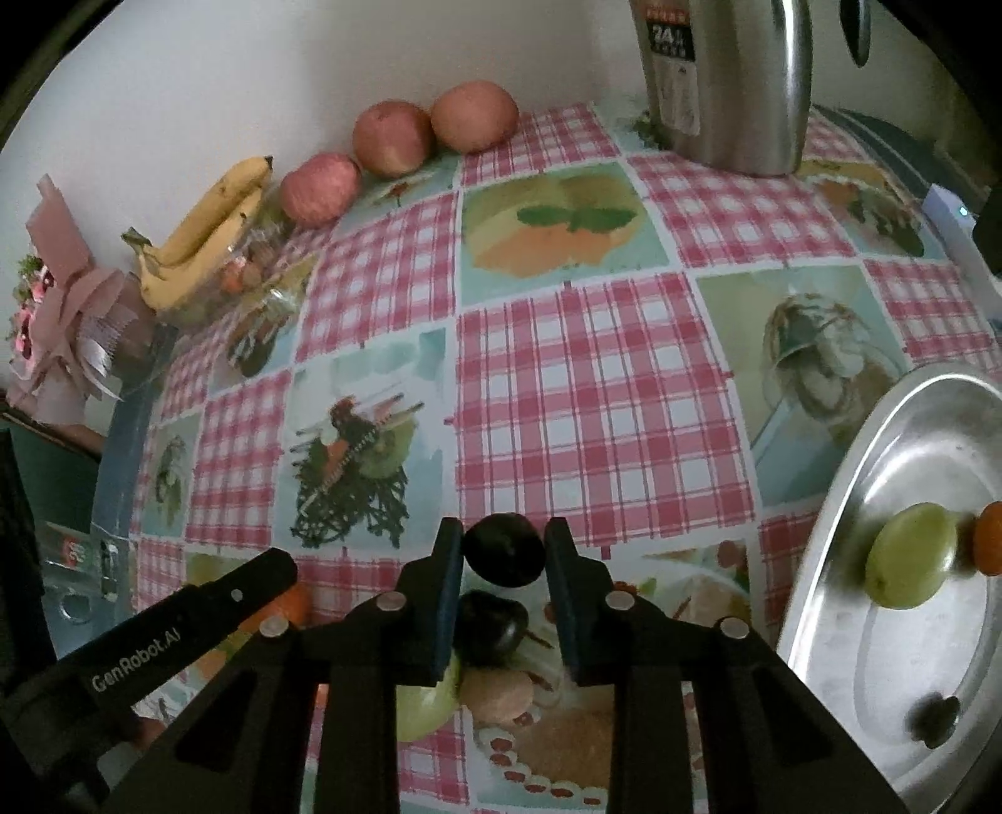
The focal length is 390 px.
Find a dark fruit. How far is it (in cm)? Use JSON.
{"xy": [502, 546], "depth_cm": 11.7}
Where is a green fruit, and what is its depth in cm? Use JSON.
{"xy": [423, 710], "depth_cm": 10.8}
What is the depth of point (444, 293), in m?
0.211
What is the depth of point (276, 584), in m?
0.131
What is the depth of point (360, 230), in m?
0.272
